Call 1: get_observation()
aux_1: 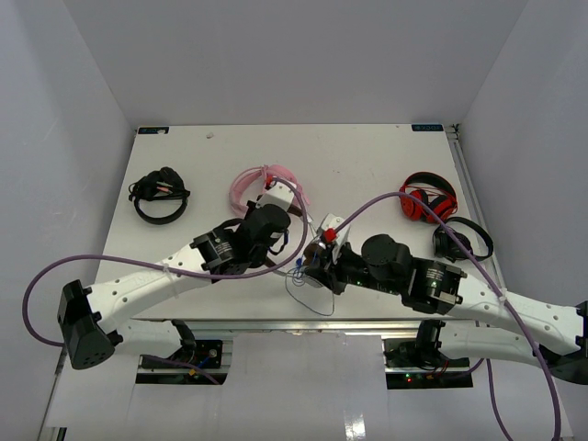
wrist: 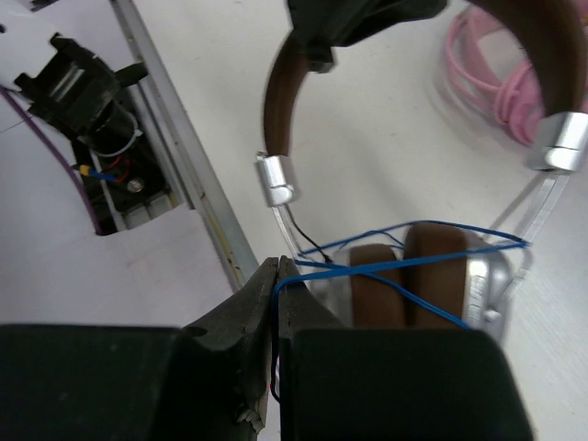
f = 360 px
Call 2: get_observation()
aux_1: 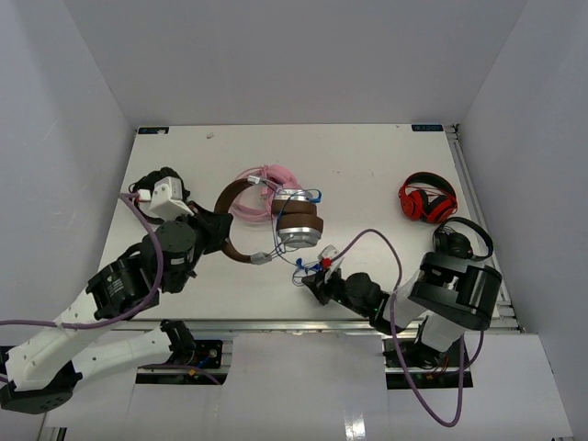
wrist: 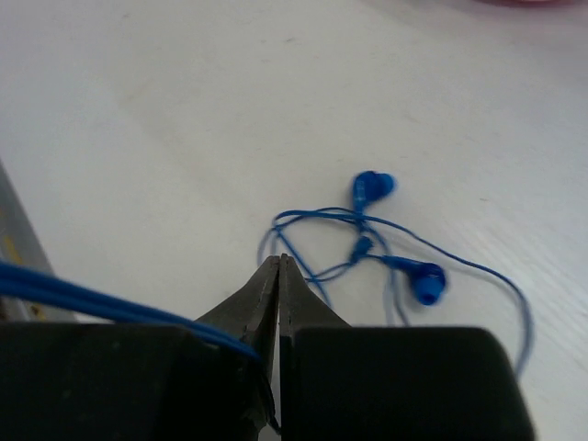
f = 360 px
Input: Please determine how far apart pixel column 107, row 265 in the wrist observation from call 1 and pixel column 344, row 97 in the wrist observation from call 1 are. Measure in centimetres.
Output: around 34.2 centimeters
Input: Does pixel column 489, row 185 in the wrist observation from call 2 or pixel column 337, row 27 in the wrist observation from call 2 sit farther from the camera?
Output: pixel column 337, row 27 in the wrist observation from call 2
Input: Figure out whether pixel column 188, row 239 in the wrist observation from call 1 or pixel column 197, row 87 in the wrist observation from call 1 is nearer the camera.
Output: pixel column 188, row 239 in the wrist observation from call 1
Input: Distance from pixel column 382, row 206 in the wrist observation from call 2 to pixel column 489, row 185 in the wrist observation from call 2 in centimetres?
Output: around 5.5 centimeters
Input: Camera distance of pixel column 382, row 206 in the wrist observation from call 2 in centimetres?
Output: around 18.9 centimeters
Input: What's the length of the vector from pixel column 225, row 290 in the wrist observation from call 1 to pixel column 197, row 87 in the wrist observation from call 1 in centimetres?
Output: around 27.2 centimeters
